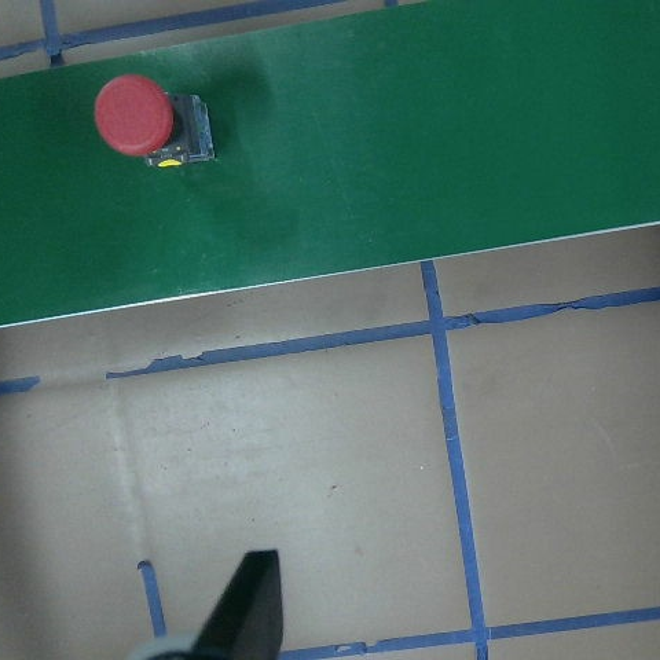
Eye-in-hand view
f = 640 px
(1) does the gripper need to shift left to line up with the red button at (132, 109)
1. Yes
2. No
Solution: 1
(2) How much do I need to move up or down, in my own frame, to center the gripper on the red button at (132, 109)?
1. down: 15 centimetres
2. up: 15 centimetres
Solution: 2
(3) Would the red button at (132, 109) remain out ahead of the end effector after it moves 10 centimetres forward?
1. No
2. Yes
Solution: 2
